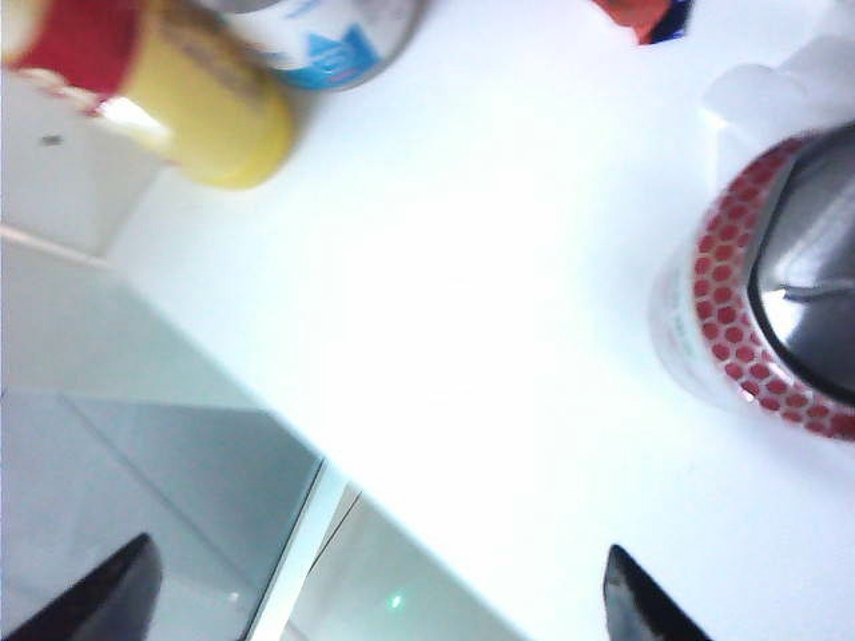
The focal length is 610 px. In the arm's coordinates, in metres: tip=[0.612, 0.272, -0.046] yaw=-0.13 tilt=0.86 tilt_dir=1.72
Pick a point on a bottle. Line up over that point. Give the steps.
Bottle: pixel (152, 67)
Spot straight below the gripper: (532, 517)
Offset right in the picture ≈ -0.114 m
Offset up in the picture ≈ 0.150 m
Picture right, in the arm's axes = (cos(yaw), sin(yaw)) = (cos(-0.13), sin(-0.13)) = (0.992, -0.130)
Picture up, in the arm's axes = (-sin(yaw), cos(yaw)) = (0.130, 0.992)
Move = offset right × picture right + offset up × picture up = -0.114 × (0.992, -0.130) + 0.150 × (0.130, 0.992) = (-0.094, 0.164) m
Target = tip + move = (0.612, 0.272) + (-0.094, 0.164) = (0.518, 0.436) m
Length of the move = √((-0.094)² + 0.164²) = 0.189 m
Already lined up (within 0.02 m)? 0.189 ≥ 0.02, so no
